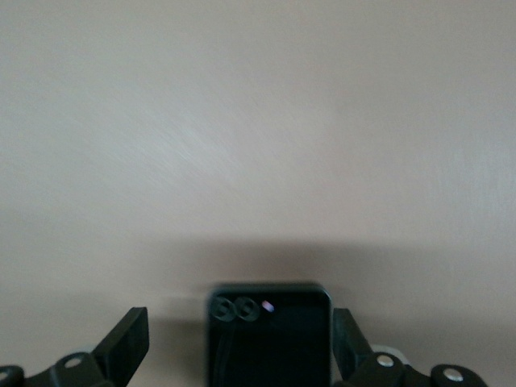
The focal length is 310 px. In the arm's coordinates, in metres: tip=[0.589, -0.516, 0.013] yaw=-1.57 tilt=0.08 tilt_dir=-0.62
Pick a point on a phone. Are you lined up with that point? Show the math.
Phone: pixel (269, 332)
Spot straight below the gripper: (241, 308)
Error right in the picture ≈ 0.016 m
Error up in the picture ≈ -0.014 m
Picture right, in the arm's axes = (cos(yaw), sin(yaw)) = (cos(-1.57), sin(-1.57)) = (0.001, -1.000)
Picture up, in the arm's axes = (-sin(yaw), cos(yaw)) = (1.000, 0.001)
Move = error right * picture right + error up * picture up = 0.016 * (0.001, -1.000) + (-0.014) * (1.000, 0.001) = (-0.014, -0.016) m
Goal = tip + move = (0.589, -0.516) + (-0.014, -0.016) = (0.575, -0.532) m
Length of the move = sqrt((-0.014)^2 + (-0.016)^2) = 0.021 m
Lined up (within 0.02 m)? 0.021 >= 0.02, so no
